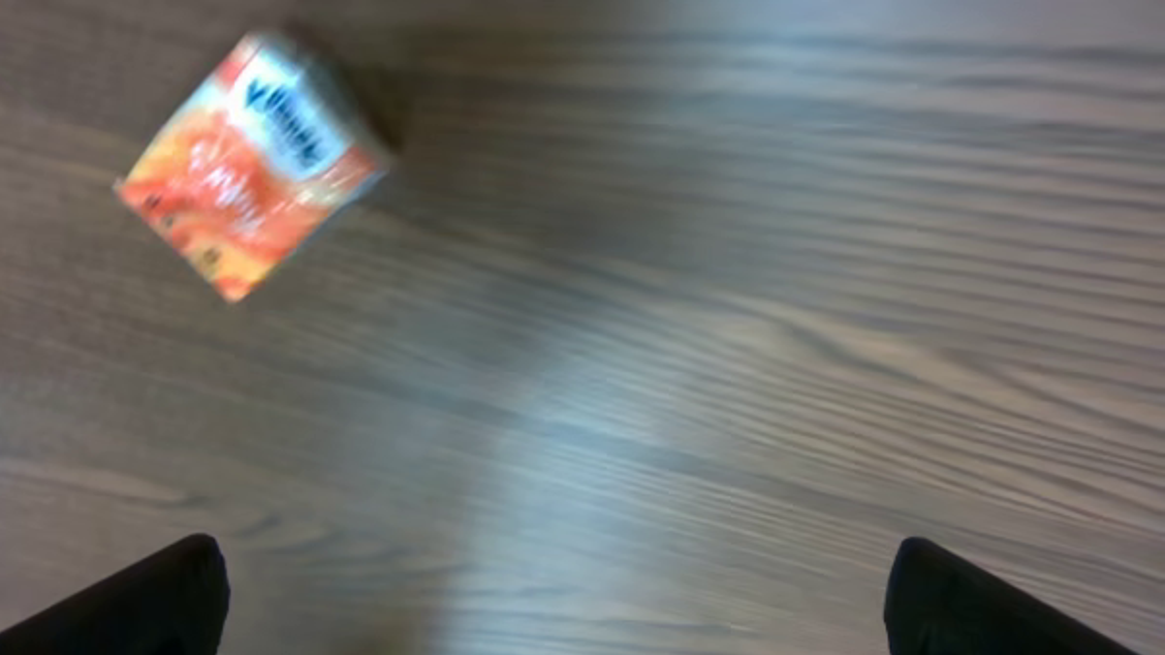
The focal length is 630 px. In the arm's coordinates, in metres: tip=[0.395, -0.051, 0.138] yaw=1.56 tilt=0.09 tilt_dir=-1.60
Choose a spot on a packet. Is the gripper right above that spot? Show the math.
Packet: at (262, 155)
Where the gripper would land: (582, 265)
Offset right in the picture ≈ -0.098 m
Offset up in the picture ≈ 0.040 m
Picture right, in the arm's axes = (cos(yaw), sin(yaw)) = (cos(1.56), sin(1.56)) = (0.011, 1.000)
Picture up, in the arm's axes = (-sin(yaw), cos(yaw)) = (-1.000, 0.011)
Move = offset right * picture right + offset up * picture up = -0.098 * (0.011, 1.000) + 0.040 * (-1.000, 0.011) = (-0.041, -0.098) m
New position = tip + move = (0.395, -0.051) + (-0.041, -0.098) = (0.354, -0.149) m
Length of the move = sqrt((-0.041)^2 + (-0.098)^2) = 0.106 m
Lined up (within 0.02 m)? 0.106 >= 0.02, so no
